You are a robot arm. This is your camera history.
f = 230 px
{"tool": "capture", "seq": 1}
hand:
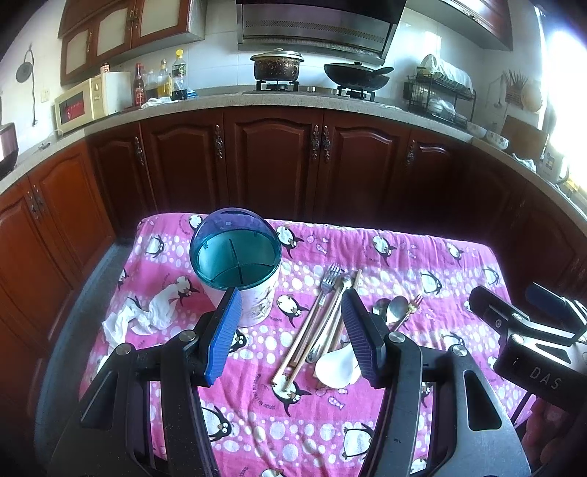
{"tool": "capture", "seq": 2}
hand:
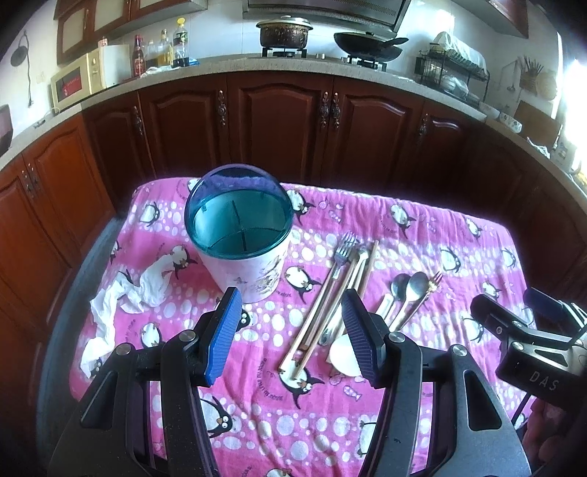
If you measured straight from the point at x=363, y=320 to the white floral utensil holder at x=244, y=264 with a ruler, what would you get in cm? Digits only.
14.7

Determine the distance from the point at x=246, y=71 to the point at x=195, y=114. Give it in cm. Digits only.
26.6

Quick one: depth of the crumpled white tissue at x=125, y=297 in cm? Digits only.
24.9

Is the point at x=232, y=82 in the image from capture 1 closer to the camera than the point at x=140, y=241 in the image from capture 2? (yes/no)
No

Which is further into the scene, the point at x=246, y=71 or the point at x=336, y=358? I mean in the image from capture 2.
point at x=246, y=71

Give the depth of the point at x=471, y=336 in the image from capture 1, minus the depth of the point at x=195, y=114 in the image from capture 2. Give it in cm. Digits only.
-45.8

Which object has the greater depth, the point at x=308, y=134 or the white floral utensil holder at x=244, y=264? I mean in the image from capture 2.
point at x=308, y=134

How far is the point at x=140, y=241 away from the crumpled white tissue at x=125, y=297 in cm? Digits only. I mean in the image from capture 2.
11.6

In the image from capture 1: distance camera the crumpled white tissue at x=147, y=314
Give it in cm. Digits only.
28.9

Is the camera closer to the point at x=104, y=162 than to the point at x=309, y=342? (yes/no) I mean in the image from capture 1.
No

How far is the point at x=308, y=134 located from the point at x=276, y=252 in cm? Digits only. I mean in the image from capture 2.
74.9

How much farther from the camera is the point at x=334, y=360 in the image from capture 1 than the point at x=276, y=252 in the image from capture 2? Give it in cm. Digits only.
4.8

